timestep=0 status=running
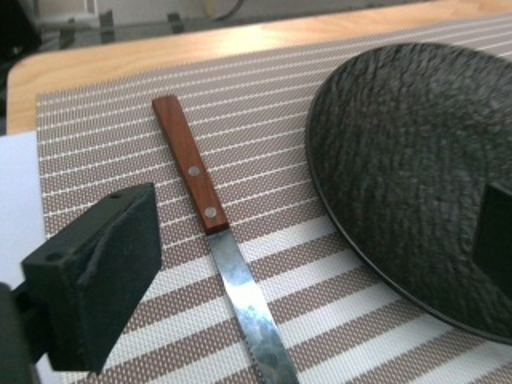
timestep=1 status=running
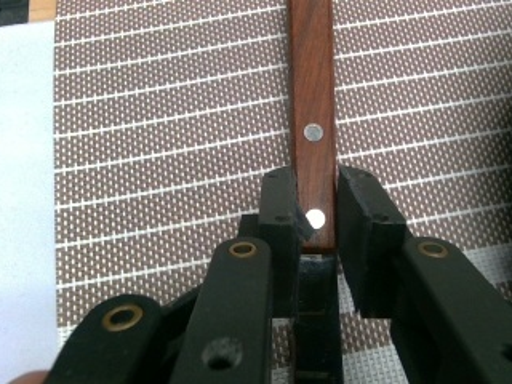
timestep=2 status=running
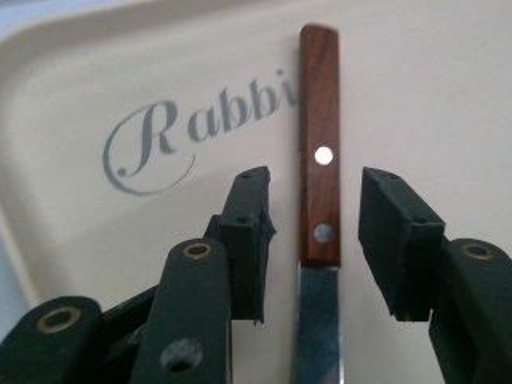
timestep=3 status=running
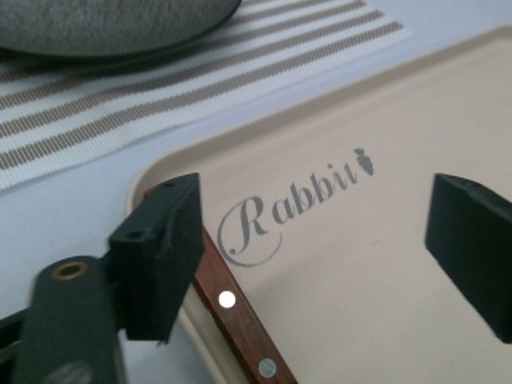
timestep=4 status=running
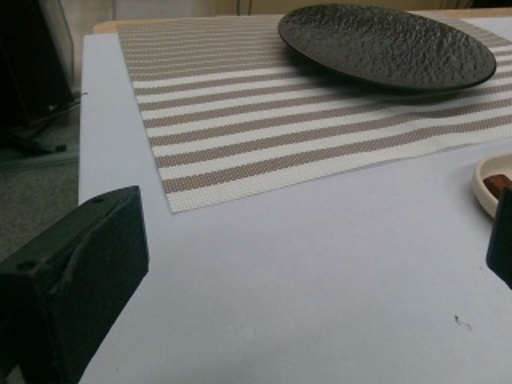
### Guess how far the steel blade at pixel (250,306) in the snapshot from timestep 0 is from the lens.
Its depth is about 167 mm.

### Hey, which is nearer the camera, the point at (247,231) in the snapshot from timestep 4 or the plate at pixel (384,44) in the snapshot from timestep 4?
Looks like the point at (247,231) in the snapshot from timestep 4.

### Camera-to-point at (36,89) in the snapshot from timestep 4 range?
Close to 1273 mm.

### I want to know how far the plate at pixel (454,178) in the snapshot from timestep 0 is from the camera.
The plate at pixel (454,178) in the snapshot from timestep 0 sits about 203 mm away.

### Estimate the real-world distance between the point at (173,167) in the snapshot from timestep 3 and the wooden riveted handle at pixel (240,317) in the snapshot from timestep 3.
That's roughly 81 mm.

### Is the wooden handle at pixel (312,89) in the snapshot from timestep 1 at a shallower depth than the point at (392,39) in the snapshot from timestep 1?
Yes.

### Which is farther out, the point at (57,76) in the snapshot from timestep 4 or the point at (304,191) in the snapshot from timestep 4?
Farther: the point at (57,76) in the snapshot from timestep 4

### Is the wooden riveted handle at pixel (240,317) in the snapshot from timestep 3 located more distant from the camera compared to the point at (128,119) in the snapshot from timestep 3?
No.

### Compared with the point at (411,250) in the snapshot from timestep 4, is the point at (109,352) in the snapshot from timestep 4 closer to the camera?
Yes.

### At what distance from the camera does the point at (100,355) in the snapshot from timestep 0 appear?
Depth: 71 mm.

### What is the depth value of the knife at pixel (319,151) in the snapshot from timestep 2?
The knife at pixel (319,151) in the snapshot from timestep 2 sits about 117 mm away.

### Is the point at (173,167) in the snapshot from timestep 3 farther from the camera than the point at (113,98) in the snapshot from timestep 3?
No.

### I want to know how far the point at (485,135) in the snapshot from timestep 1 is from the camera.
I'd estimate 113 mm.

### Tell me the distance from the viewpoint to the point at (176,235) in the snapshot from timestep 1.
Somewhere near 114 mm.

